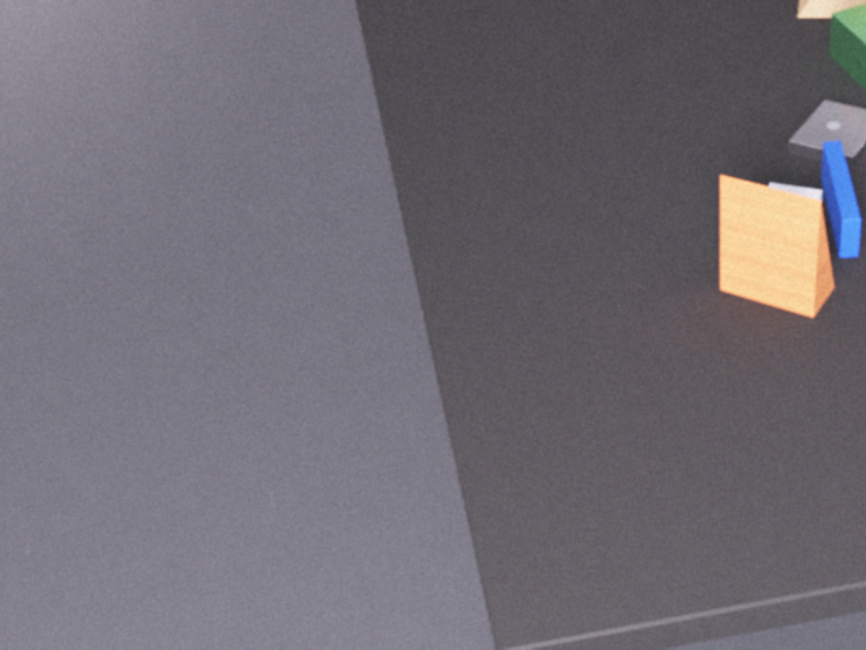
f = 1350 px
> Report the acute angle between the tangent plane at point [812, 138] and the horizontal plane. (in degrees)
2°
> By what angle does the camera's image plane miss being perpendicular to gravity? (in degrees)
49°
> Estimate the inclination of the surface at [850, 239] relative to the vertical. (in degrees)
0°
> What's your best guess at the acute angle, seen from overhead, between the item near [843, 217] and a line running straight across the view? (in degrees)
86°
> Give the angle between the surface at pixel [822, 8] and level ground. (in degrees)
90°
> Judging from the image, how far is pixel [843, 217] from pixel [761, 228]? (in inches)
3 in
